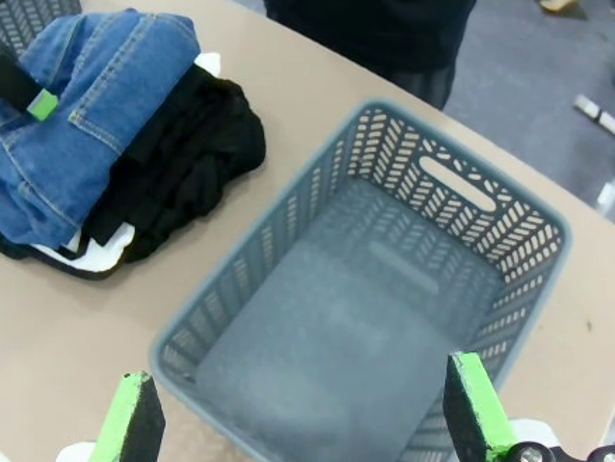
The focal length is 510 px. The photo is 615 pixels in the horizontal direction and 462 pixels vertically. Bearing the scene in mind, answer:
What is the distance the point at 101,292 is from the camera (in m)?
0.480

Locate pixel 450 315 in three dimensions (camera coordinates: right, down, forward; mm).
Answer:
(142, 84, 492)

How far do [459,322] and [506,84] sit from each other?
157.5 centimetres

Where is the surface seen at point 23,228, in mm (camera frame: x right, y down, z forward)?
(-259, -4, 417)

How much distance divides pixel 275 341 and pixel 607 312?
0.374 metres

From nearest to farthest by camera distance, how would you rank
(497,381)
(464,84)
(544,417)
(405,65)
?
(497,381) < (544,417) < (405,65) < (464,84)

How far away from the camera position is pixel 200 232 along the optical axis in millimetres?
513

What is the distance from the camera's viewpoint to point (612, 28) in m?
2.056

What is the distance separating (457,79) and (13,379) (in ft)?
5.683

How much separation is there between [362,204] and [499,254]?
0.151m

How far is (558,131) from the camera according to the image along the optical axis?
68.25 inches

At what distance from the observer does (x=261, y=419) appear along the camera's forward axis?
0.439 meters

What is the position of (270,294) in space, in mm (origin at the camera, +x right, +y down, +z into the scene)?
(-36, 60, 488)

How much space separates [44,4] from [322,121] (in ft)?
1.294

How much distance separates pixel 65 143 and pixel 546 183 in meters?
0.523

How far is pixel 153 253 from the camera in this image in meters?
0.500

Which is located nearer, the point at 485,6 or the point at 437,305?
the point at 437,305

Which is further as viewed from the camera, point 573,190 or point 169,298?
point 573,190

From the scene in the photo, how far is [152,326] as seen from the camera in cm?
47.1

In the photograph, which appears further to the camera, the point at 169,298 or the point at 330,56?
the point at 330,56

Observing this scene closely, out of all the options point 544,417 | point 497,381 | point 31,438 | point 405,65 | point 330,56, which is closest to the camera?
point 497,381

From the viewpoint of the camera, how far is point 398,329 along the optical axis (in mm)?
483

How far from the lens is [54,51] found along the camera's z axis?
0.416m
